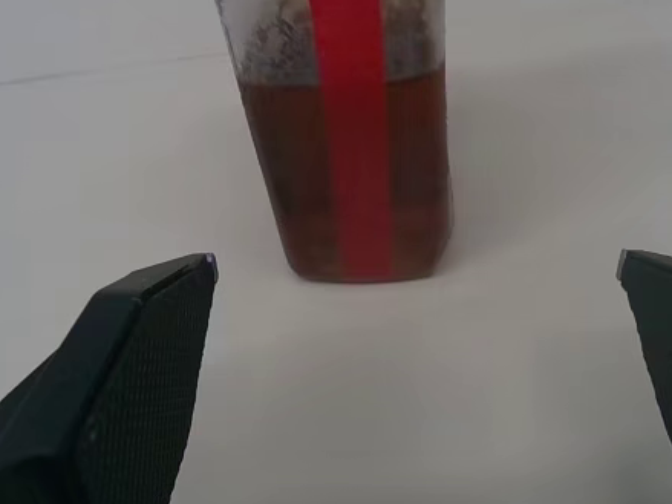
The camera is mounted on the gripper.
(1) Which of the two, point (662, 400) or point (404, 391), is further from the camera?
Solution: point (404, 391)
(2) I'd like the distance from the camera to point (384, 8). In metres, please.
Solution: 0.111 metres
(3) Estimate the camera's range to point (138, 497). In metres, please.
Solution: 0.071 metres
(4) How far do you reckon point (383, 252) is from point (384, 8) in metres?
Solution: 0.058 metres
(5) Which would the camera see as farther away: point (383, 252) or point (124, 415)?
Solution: point (383, 252)
